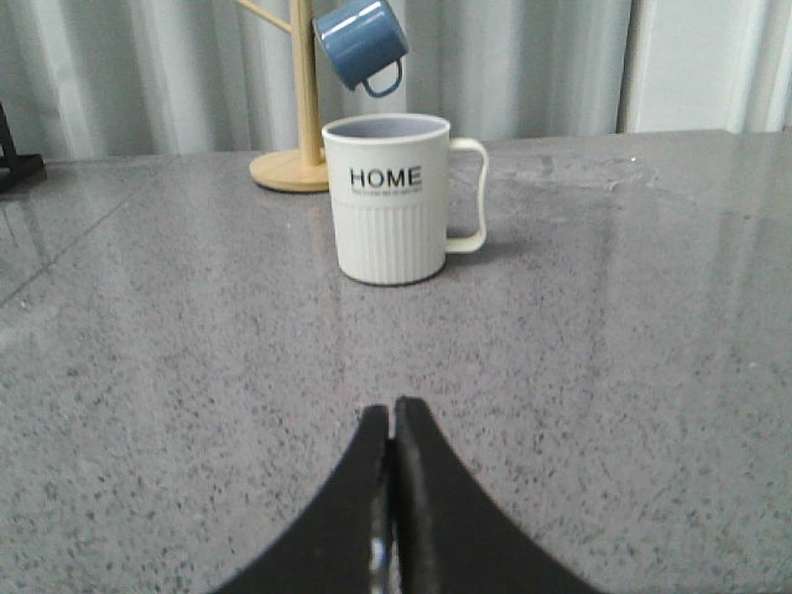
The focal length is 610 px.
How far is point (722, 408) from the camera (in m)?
0.280
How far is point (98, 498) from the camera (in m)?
0.244
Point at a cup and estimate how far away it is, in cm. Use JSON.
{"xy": [386, 157], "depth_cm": 36.4}
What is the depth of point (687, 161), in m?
0.648
